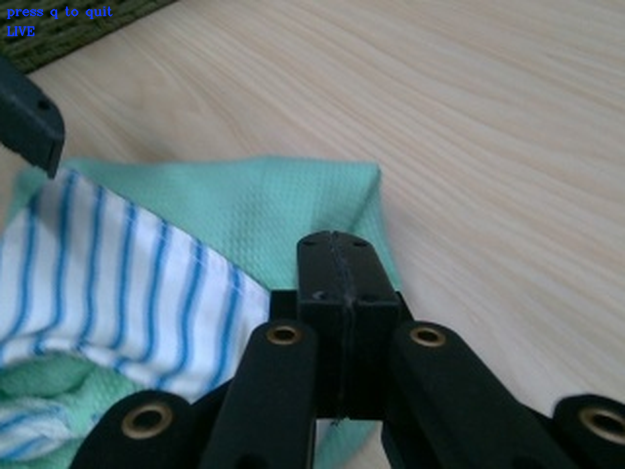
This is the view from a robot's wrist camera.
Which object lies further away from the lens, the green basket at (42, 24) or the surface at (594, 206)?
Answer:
The green basket at (42, 24)
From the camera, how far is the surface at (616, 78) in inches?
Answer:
8.9 inches
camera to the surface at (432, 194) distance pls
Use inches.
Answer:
7.7 inches
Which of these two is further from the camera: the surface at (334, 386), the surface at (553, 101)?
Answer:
The surface at (553, 101)
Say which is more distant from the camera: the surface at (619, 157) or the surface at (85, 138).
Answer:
The surface at (85, 138)
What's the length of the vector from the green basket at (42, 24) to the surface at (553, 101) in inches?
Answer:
12.1 inches
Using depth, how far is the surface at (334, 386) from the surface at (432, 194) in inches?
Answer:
5.4 inches
